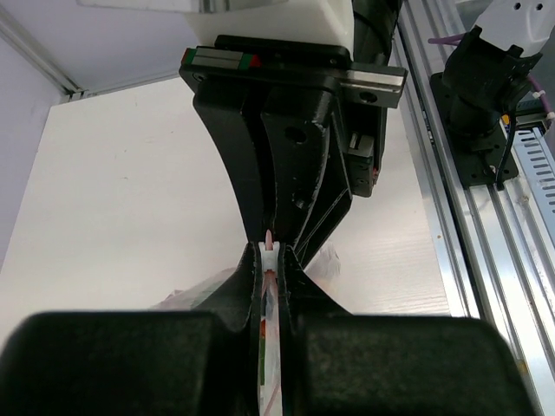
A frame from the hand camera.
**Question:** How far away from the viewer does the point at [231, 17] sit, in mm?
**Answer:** 112mm

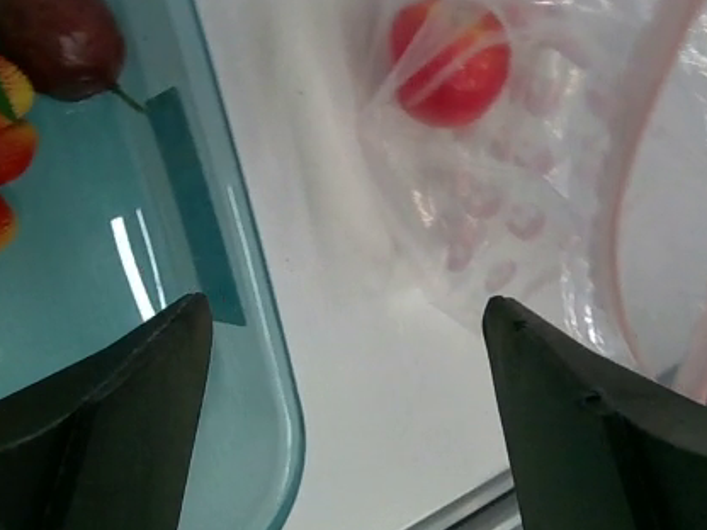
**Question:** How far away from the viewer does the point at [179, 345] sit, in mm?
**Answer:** 121mm

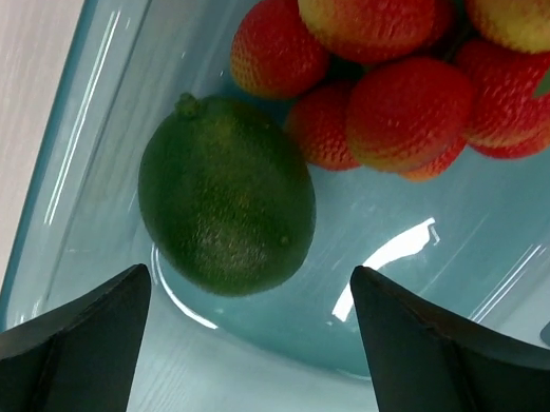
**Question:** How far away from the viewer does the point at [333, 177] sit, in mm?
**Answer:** 207mm

